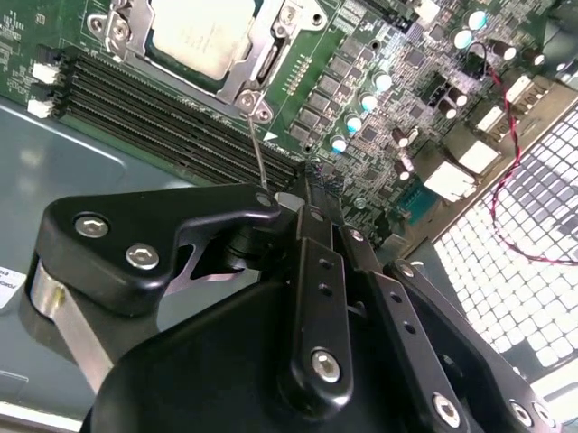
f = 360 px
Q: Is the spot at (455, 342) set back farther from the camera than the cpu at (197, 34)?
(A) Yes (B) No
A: B
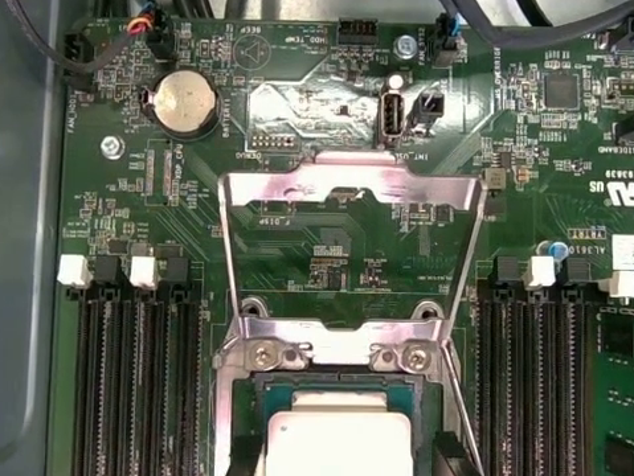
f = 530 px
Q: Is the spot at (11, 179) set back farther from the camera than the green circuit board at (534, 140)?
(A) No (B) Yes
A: A
